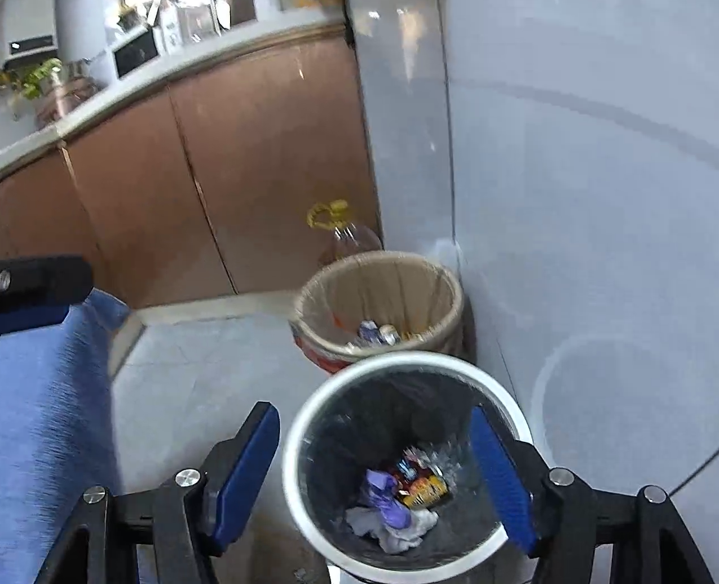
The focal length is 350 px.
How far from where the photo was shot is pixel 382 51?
0.473 m

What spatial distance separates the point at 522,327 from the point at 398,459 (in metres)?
0.270

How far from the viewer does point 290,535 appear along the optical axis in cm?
45.9

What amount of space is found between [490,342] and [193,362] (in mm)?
829

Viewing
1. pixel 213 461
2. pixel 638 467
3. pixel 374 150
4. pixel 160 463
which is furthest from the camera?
pixel 160 463

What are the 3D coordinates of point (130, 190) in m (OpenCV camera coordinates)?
(-0.646, -0.300, 0.797)

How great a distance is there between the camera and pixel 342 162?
2.518ft

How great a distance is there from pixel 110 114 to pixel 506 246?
988 millimetres

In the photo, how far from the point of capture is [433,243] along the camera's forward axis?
2.258ft

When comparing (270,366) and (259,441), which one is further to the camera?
(270,366)

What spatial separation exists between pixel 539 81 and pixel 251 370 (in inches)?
34.00

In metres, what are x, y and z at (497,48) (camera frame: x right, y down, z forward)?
(0.126, -0.237, 0.252)

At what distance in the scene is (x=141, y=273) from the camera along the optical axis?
963 mm

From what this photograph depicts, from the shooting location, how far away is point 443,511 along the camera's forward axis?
41.0 centimetres

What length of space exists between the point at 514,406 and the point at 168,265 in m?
0.992

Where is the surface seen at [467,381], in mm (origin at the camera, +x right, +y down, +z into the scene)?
(119, 97, 360)

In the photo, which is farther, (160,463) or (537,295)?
(160,463)

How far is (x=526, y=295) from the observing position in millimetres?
306

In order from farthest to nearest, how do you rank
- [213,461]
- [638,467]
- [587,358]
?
[587,358]
[638,467]
[213,461]

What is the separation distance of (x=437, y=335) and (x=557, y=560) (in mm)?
440

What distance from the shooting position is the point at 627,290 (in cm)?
14.1

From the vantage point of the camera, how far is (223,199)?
0.825 m
